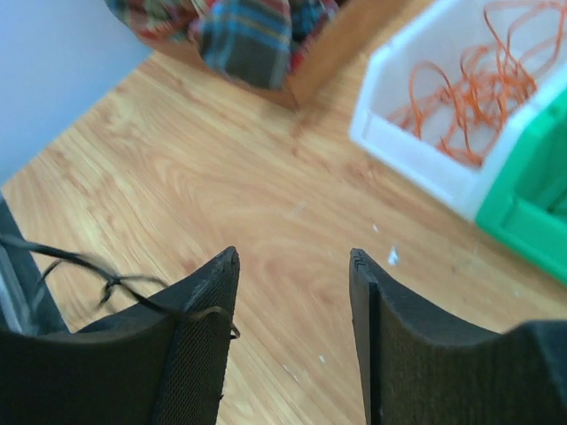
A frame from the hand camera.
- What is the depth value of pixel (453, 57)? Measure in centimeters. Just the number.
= 30.3
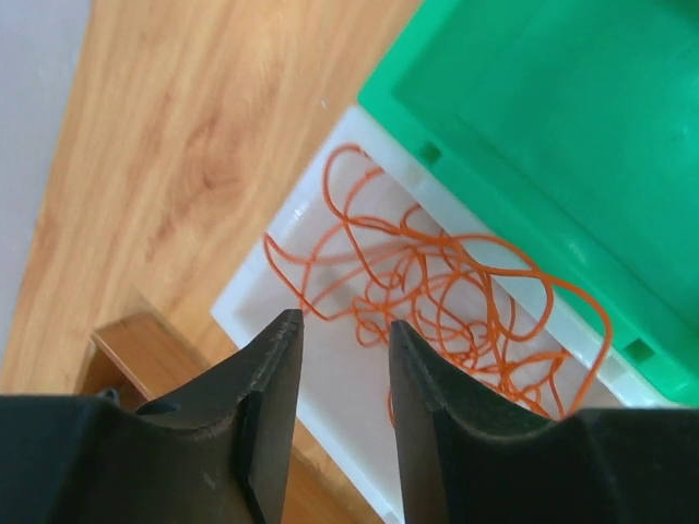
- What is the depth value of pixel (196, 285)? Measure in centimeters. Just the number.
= 33.8
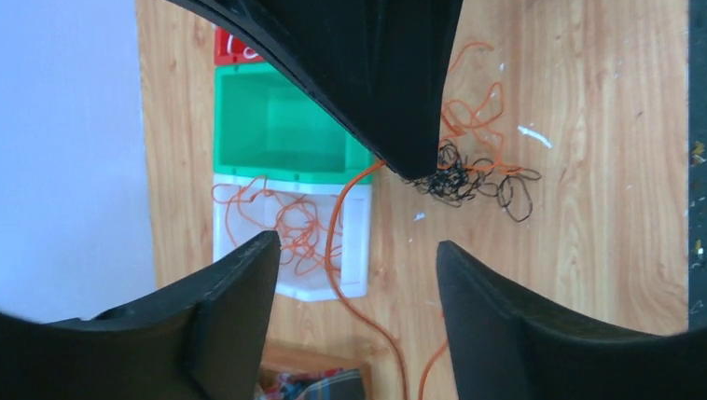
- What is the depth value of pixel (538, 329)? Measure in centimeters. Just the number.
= 6.7
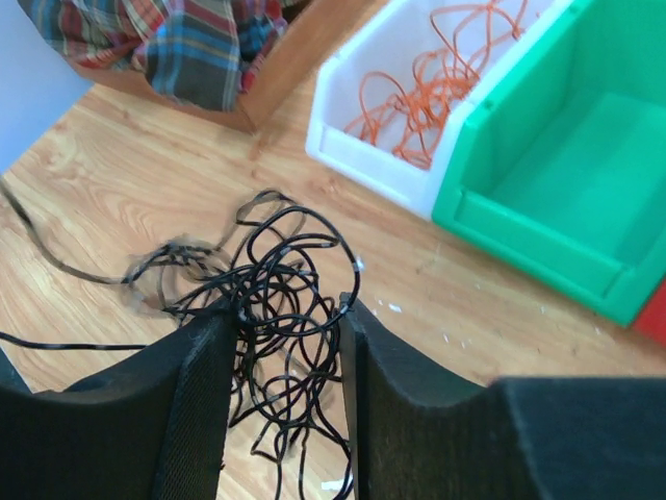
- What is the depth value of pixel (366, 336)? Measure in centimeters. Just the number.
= 10.3
